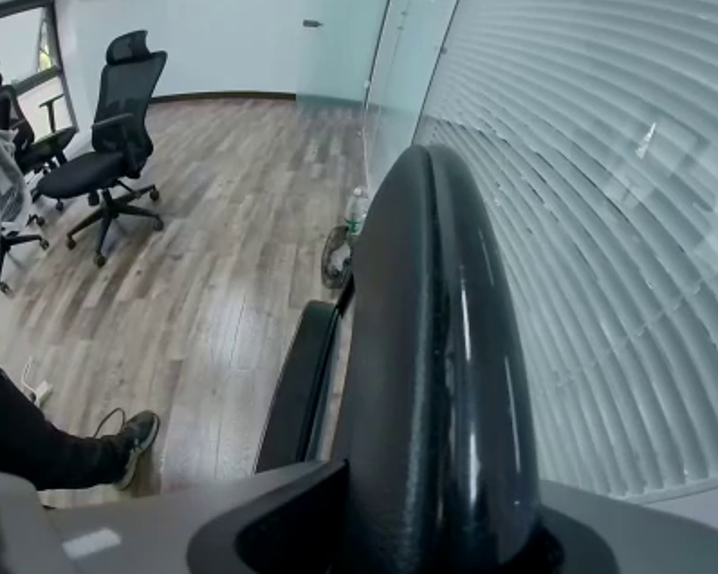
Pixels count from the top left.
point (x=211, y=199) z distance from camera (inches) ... 72.9
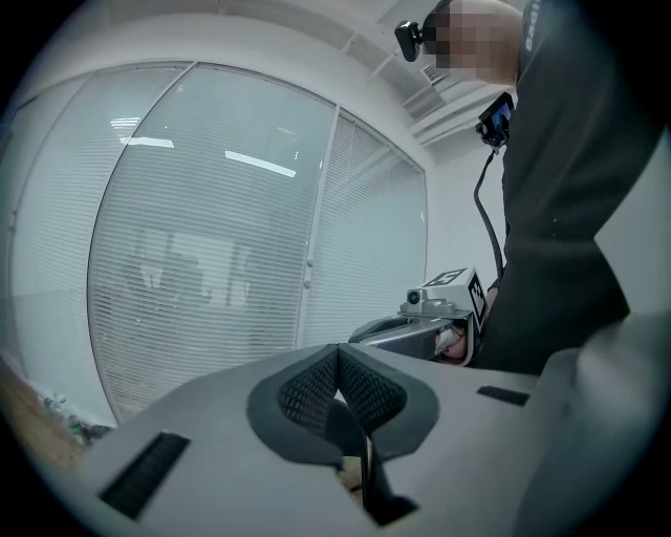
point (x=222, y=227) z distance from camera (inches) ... 23.3
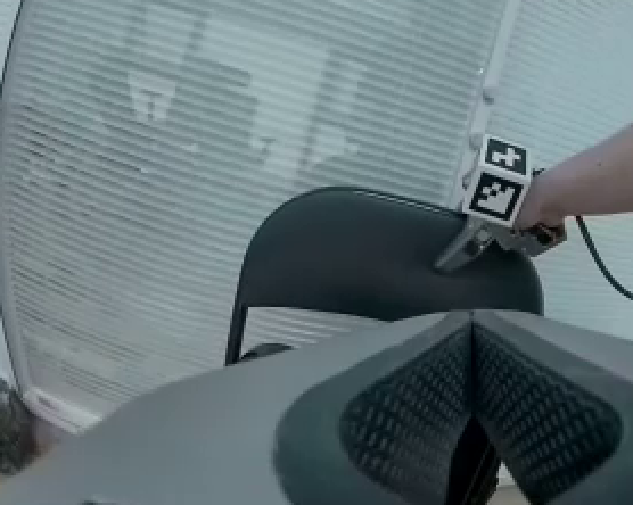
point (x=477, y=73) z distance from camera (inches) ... 22.9
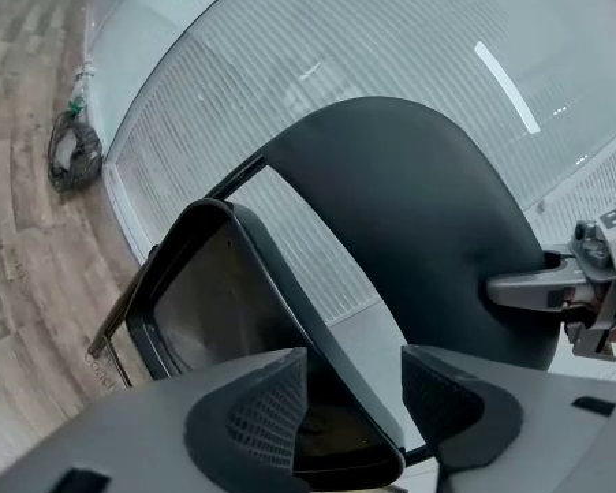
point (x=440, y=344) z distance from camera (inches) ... 7.0
